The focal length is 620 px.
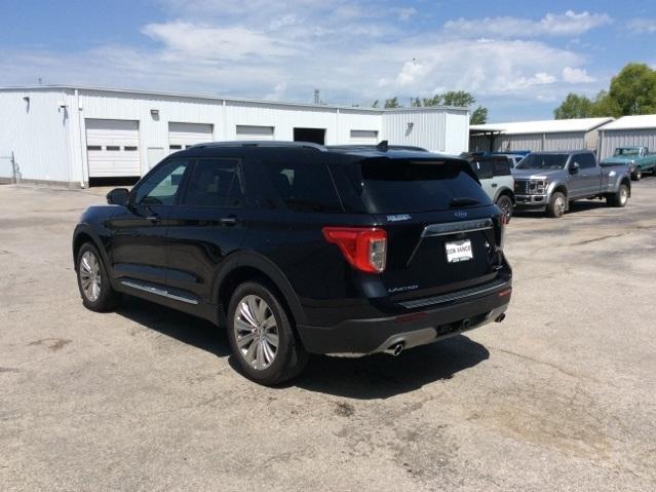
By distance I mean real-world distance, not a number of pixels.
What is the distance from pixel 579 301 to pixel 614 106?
263 ft

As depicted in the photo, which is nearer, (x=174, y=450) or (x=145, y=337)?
(x=174, y=450)

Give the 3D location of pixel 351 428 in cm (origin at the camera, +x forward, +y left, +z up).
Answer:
(394, -15, -116)

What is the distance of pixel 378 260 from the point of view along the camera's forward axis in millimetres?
4015

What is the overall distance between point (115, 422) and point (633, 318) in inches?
207

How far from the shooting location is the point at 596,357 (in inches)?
208

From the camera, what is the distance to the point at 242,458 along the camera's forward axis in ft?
11.7

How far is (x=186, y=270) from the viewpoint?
5.29 m

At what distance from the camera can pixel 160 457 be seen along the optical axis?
3.56 m

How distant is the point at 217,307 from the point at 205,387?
67cm

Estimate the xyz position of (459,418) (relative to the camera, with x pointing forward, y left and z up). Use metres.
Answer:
(4.08, -0.87, -1.14)

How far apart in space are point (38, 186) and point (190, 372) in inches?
1020

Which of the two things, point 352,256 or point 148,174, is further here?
point 148,174

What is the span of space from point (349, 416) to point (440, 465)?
32.6 inches

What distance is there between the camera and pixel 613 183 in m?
19.3

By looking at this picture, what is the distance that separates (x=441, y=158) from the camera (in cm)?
470

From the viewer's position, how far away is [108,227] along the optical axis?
21.0 feet

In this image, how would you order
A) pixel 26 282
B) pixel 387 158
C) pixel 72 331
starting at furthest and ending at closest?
pixel 26 282 → pixel 72 331 → pixel 387 158

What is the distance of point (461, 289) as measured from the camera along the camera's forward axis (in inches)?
178

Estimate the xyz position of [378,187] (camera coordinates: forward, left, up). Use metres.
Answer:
(4.24, -0.35, 0.40)

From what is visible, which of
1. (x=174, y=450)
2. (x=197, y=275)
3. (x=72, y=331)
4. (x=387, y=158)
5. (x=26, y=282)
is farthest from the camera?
(x=26, y=282)

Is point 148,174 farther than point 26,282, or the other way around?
point 26,282

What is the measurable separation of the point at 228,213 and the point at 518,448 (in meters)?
2.70
